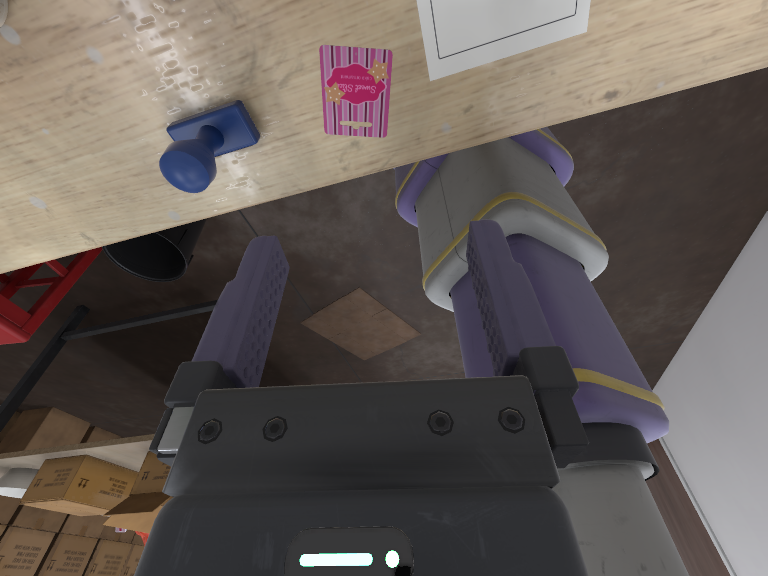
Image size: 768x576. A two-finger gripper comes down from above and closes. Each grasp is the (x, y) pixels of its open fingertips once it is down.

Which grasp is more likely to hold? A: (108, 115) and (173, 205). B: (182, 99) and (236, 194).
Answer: B

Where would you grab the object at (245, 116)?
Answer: [[170, 117], [220, 187]]

